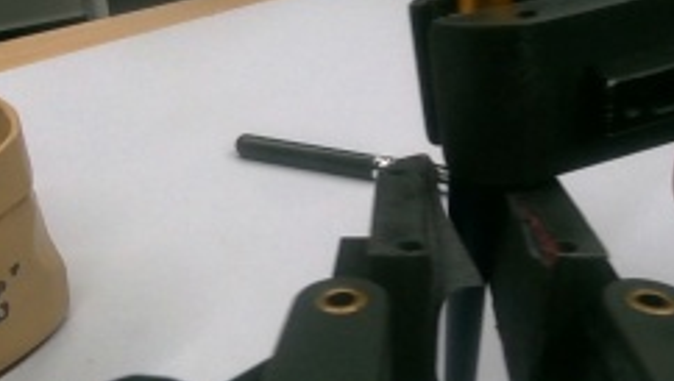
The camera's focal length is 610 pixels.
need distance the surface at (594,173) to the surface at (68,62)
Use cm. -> About 33.5 cm
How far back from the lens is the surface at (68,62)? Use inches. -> About 16.1 in
